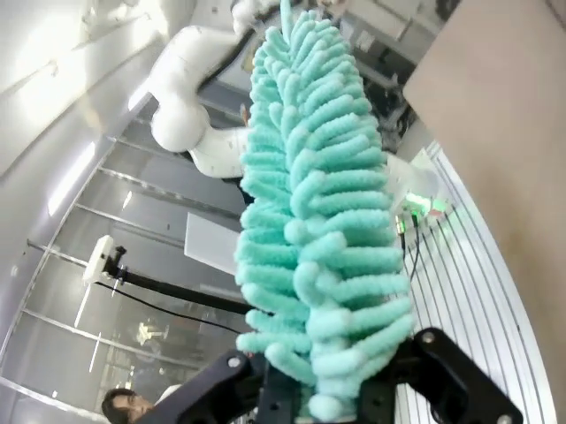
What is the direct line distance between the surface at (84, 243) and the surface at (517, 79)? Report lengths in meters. 3.05
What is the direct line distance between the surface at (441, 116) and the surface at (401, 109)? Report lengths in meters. 1.56
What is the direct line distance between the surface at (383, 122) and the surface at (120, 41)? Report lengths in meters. 2.36
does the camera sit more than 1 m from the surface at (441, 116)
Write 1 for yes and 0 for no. 0
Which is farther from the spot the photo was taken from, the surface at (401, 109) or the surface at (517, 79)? surface at (401, 109)
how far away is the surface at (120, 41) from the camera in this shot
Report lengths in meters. 2.35
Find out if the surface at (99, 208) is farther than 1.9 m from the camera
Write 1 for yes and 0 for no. 1
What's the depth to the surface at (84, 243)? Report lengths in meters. 2.53
